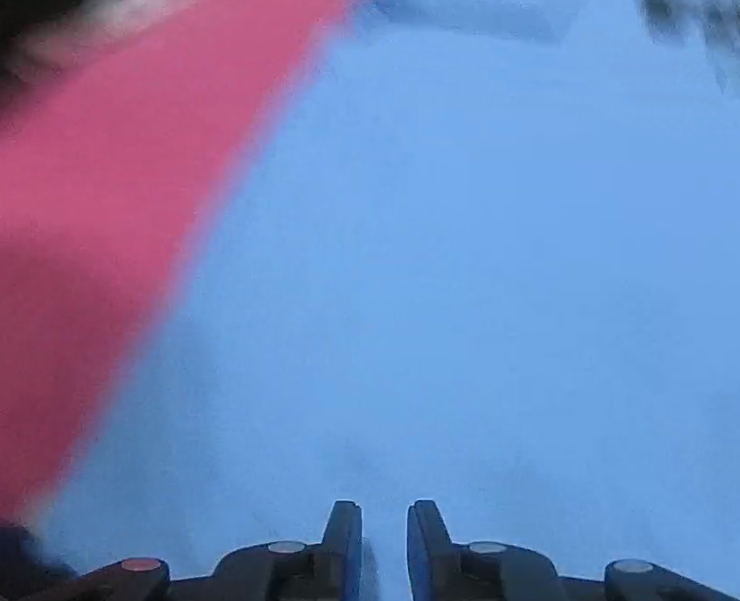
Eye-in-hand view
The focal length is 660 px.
* **range to the spot at pixel (596,94):** 25.8 centimetres
* **the spot at pixel (182,21) to the spot at pixel (458,258) dist:** 27.1 centimetres
* **farther of the spot at pixel (557,111) and the spot at pixel (182,21):** the spot at pixel (182,21)
* **distance camera to the spot at pixel (531,522):** 17.3 centimetres
* **farther from camera (the spot at pixel (110,300) vs the spot at pixel (675,508)):** the spot at pixel (110,300)
* **the spot at pixel (458,258) depth (from camera):** 22.9 centimetres
